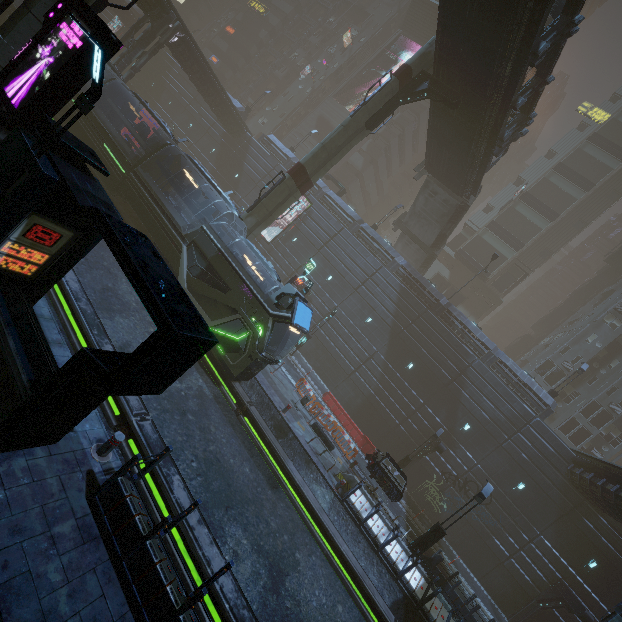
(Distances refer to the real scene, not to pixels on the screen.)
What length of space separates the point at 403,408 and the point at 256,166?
31.7 meters

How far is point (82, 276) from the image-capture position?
12882 mm

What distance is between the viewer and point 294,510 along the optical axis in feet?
43.1

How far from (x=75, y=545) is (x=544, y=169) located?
6330 centimetres

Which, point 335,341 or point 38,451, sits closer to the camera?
point 38,451

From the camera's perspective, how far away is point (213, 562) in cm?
743

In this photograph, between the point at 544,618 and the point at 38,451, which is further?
the point at 544,618

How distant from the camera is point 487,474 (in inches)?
1009

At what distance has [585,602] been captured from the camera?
22.4 meters

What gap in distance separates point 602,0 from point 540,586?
3514 inches

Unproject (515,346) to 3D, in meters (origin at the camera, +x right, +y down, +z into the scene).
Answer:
(34.47, 6.02, 53.94)

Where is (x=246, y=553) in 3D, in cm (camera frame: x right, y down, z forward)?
(-191, 719, 943)

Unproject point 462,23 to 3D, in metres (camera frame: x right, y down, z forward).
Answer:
(7.77, -14.74, 16.53)

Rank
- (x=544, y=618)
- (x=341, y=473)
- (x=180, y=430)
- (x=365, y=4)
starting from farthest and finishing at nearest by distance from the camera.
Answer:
(x=365, y=4)
(x=544, y=618)
(x=341, y=473)
(x=180, y=430)

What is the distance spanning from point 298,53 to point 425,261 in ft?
157

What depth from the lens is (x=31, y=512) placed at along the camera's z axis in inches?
197

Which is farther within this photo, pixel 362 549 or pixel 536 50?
pixel 536 50

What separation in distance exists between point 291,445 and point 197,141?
138 feet

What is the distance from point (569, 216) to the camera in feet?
151

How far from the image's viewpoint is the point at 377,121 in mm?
21213

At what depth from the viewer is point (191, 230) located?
1689 centimetres

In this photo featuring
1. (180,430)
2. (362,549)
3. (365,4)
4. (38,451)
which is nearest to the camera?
(38,451)

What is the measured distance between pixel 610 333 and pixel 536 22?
36.7m
